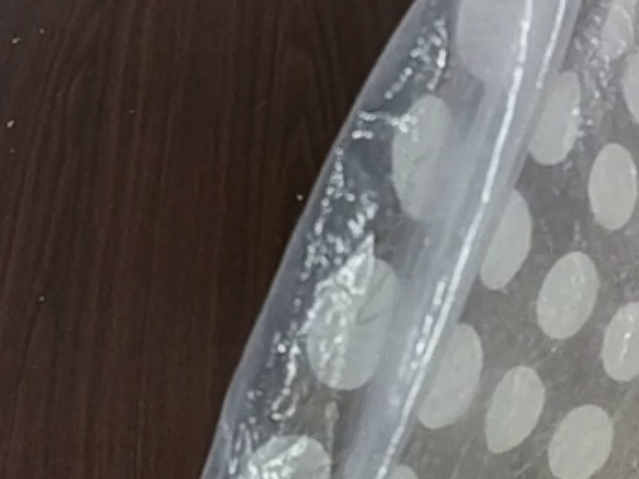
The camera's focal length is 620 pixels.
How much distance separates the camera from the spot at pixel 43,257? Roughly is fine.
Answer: About 16 inches from the camera.
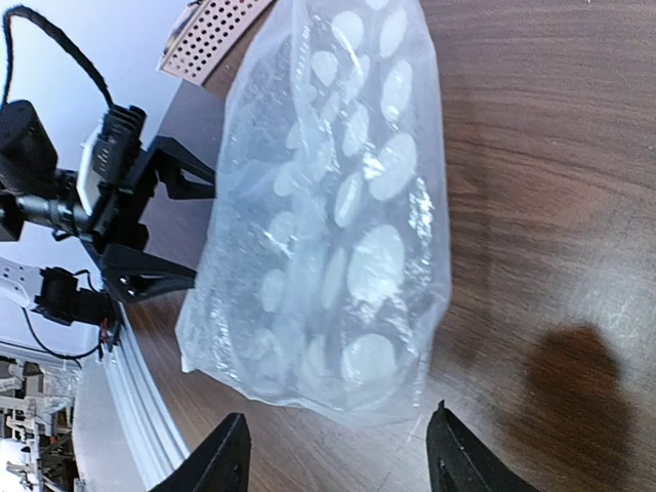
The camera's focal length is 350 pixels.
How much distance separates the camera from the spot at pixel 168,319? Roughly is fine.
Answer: About 14 inches from the camera.
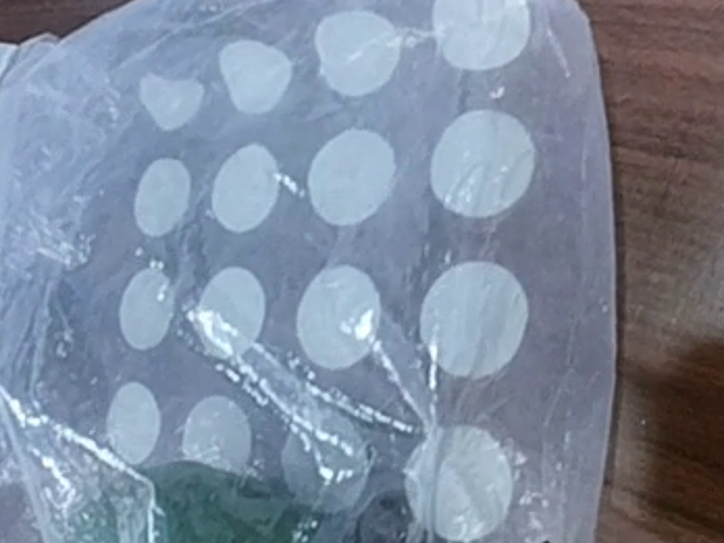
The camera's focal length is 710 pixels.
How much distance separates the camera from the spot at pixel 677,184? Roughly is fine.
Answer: About 6 inches from the camera.
